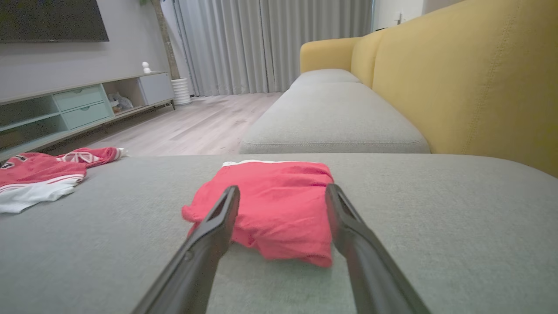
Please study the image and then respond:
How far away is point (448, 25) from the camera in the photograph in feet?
1.858

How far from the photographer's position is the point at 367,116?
0.716 metres

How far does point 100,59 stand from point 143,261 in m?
2.984

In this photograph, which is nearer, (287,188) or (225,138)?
(287,188)

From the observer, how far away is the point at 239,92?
369.9 centimetres

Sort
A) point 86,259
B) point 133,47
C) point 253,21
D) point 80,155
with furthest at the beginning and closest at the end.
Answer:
point 253,21, point 133,47, point 80,155, point 86,259

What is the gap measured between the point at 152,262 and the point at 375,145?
0.570 metres

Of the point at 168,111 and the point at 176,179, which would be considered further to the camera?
the point at 168,111

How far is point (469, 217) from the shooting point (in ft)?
0.845

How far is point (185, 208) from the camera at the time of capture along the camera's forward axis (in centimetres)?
22.8

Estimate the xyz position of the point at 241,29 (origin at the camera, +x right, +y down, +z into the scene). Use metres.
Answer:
(-0.585, -2.210, 3.244)

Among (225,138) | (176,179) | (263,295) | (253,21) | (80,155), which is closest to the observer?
(263,295)

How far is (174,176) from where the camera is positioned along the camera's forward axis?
1.272ft

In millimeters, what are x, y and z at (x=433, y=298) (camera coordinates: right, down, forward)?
(134, 108, 181)

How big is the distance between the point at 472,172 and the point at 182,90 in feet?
11.410

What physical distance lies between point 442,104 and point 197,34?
3.887m

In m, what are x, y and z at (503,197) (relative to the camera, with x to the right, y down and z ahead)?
(0.312, 0.032, 0.287)

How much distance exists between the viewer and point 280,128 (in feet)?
2.227

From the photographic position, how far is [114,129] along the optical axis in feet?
7.467

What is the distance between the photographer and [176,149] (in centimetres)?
160.8

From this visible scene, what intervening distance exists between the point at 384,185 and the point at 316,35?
3495 millimetres

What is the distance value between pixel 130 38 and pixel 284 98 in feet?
8.844

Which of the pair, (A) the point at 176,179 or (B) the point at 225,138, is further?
(B) the point at 225,138
